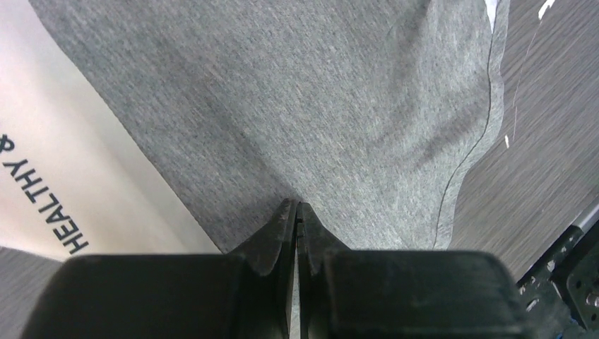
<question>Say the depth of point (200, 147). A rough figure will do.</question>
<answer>Roughly 13 cm from the viewpoint.</answer>
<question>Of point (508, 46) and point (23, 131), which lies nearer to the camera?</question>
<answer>Point (23, 131) is nearer.</answer>
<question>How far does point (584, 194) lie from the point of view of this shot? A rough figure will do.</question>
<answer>It's about 23 cm away.</answer>
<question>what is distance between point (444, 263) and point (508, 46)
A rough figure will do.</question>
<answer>I get 21 cm.</answer>
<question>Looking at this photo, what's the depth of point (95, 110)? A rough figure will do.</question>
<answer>Estimated at 12 cm.</answer>
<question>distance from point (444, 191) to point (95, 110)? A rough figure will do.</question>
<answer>Looks like 18 cm.</answer>
